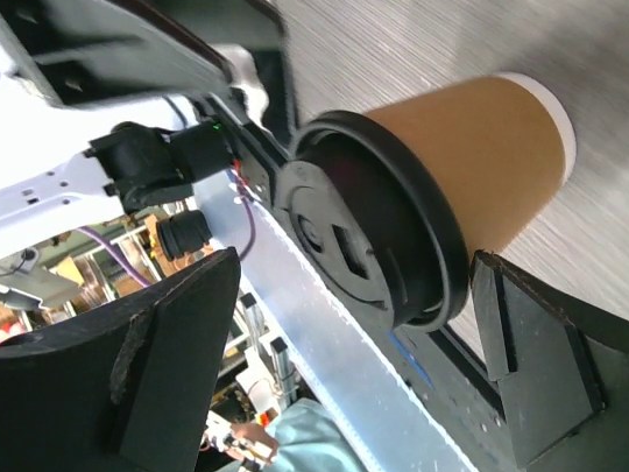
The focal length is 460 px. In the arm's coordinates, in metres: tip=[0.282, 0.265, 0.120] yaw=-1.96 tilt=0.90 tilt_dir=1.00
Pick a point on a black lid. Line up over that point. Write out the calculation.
Black lid: pixel (360, 205)
Where the gripper would land: (355, 259)
Offset right in the picture ≈ -0.001 m
Offset up in the picture ≈ 0.022 m
Picture right, in the arm's axes = (cos(yaw), sin(yaw)) = (cos(-1.96), sin(-1.96)) = (-0.379, -0.925)
Picture up, in the arm's axes = (-sin(yaw), cos(yaw)) = (0.925, -0.379)
Move = offset right * picture right + offset up * picture up = -0.001 * (-0.379, -0.925) + 0.022 * (0.925, -0.379) = (0.021, -0.007) m
Goal = tip + move = (0.282, 0.265) + (0.021, -0.007) = (0.303, 0.258) m
Length of the move = sqrt(0.021^2 + (-0.007)^2) = 0.022 m
Already lined up (within 0.02 m)? 0.022 >= 0.02, so no
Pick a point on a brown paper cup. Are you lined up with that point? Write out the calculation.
Brown paper cup: pixel (493, 138)
Where the gripper would land: (355, 259)
Offset right in the picture ≈ 0.003 m
Offset up in the picture ≈ 0.025 m
Picture right, in the arm's axes = (cos(yaw), sin(yaw)) = (cos(-1.96), sin(-1.96)) = (-0.379, -0.925)
Picture up, in the arm's axes = (-sin(yaw), cos(yaw)) = (0.925, -0.379)
Move = offset right * picture right + offset up * picture up = 0.003 * (-0.379, -0.925) + 0.025 * (0.925, -0.379) = (0.022, -0.012) m
Goal = tip + move = (0.282, 0.265) + (0.022, -0.012) = (0.304, 0.253) m
Length of the move = sqrt(0.022^2 + (-0.012)^2) = 0.025 m
Lined up (within 0.02 m)? 0.025 >= 0.02, so no
